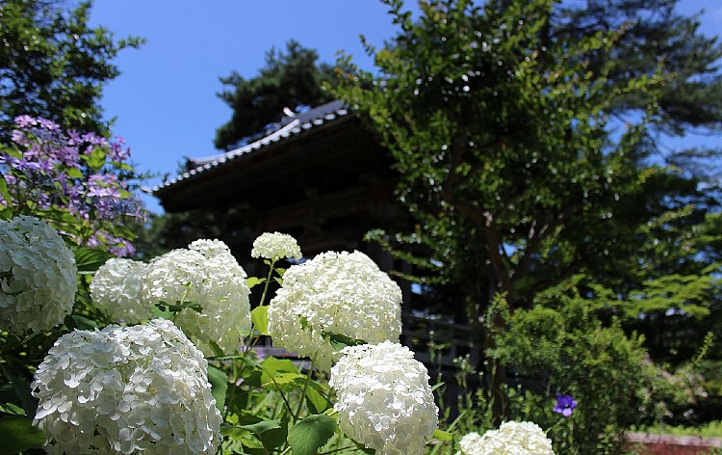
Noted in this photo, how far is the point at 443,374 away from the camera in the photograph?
19.4ft

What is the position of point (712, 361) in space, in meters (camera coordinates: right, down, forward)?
(6.05, 2.29, 8.90)

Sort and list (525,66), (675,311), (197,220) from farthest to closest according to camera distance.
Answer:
(197,220) > (675,311) > (525,66)

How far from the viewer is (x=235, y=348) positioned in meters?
1.52

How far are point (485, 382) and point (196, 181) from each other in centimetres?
451

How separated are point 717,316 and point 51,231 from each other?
11262 mm

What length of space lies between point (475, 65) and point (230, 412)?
13.4 ft

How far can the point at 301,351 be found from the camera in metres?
1.32

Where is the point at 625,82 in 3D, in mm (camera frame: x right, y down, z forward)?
(2740, -1502, 5363)

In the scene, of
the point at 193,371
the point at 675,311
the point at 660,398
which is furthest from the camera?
the point at 675,311

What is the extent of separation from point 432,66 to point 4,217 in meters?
3.80

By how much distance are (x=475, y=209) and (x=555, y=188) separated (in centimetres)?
80

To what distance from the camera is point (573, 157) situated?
5.00 m

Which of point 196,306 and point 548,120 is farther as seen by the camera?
point 548,120

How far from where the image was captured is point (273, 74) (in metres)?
18.2

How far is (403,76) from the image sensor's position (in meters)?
4.94

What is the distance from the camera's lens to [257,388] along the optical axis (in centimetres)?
141

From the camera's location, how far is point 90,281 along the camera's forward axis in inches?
71.2

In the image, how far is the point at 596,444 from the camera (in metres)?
3.11

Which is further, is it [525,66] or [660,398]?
[525,66]

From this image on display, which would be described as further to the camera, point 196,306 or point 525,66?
point 525,66

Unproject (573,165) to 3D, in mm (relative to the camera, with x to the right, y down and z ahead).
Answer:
(2026, -593, 4938)

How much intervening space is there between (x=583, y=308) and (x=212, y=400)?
11.6 feet
